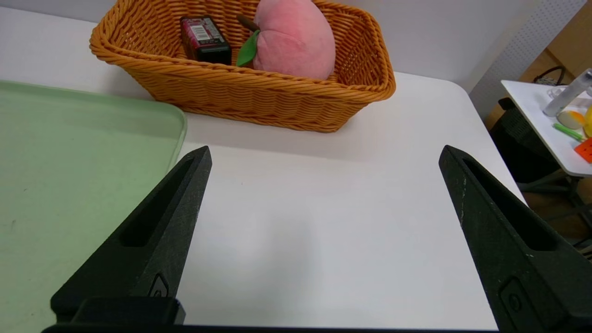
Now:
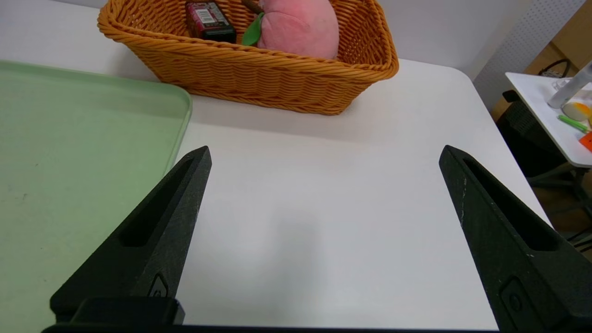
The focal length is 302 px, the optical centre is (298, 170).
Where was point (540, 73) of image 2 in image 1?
[535, 80]
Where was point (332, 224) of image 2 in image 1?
[329, 248]
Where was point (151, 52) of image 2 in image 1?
[145, 73]
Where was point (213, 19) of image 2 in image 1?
[209, 36]
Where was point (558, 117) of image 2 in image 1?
[554, 126]
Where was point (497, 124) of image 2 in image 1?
[493, 130]
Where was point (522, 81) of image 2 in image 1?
[518, 89]
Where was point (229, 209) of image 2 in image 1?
[224, 234]
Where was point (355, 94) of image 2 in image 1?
[351, 113]
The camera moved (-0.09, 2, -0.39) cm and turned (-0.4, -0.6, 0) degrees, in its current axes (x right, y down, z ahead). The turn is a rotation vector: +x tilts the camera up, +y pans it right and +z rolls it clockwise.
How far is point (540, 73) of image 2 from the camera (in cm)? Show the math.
Same point in image 1: (535, 80)
Lens distortion: small
Corrected for the turn = (535, 80) rotated by (0.4, 0.6, 0) degrees = (541, 77)
Parallax in y = 77 - 73 = 4 px, too small to triangulate
Depth ≈ 133.6 cm
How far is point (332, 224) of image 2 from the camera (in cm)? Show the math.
Same point in image 1: (329, 248)
Lens distortion: small
Corrected for the turn = (329, 248) rotated by (0.4, 0.6, 0) degrees = (332, 246)
Parallax in y = 246 - 224 = 22 px
Pixels from centre = 246 - 170 = 76 px
Depth = (focal length × move down - pixels from centre × move ahead) / parallax = (302 × 2 - 76 × (-0.39)) / 22 = (604 - (-29.64)) / 22 = 633.64 / 22 = 28.8 cm
